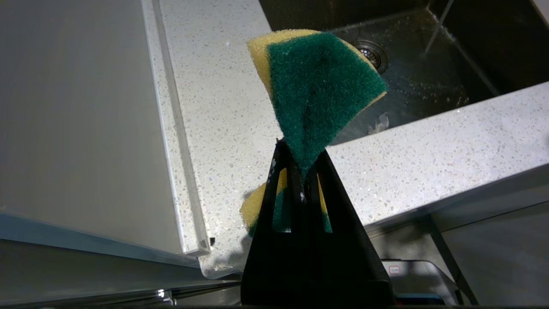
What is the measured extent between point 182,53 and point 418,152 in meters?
0.31

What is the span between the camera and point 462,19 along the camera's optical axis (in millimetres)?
603

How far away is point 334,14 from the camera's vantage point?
62.5 cm

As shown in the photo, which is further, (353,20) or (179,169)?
(353,20)

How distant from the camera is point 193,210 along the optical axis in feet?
0.90

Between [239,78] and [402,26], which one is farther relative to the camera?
[402,26]

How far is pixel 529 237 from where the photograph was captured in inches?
25.71

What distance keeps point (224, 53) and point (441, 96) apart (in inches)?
18.74

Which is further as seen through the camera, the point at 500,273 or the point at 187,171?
the point at 500,273

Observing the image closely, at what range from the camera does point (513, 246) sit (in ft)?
2.30

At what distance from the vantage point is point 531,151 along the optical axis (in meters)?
0.31

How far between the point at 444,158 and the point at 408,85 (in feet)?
1.15

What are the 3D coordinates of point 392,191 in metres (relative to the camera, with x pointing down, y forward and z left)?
(0.032, 0.292, -0.123)

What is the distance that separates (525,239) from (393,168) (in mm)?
616

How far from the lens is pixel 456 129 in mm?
324

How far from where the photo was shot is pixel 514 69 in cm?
52.1

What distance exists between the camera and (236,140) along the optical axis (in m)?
0.31

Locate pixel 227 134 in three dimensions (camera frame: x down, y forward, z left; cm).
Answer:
(-2.9, 31.3, 5.2)

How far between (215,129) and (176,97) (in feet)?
0.20

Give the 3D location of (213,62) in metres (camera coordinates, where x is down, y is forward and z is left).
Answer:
(-0.122, 0.350, 0.075)

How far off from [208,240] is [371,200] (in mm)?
168
